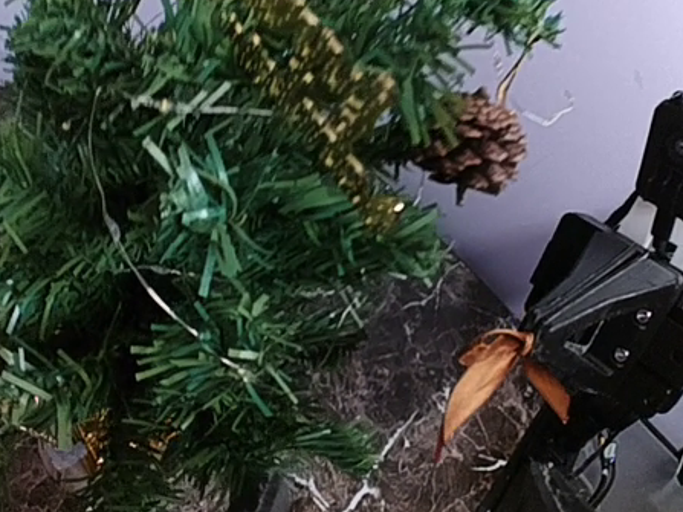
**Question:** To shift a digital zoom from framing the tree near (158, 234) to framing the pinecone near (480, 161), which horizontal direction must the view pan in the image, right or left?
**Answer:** Right.

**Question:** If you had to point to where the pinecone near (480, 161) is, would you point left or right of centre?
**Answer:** Right.

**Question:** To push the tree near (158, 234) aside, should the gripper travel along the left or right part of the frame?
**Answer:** Left.

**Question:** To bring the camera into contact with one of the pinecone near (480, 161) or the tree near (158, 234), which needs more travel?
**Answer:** The pinecone.

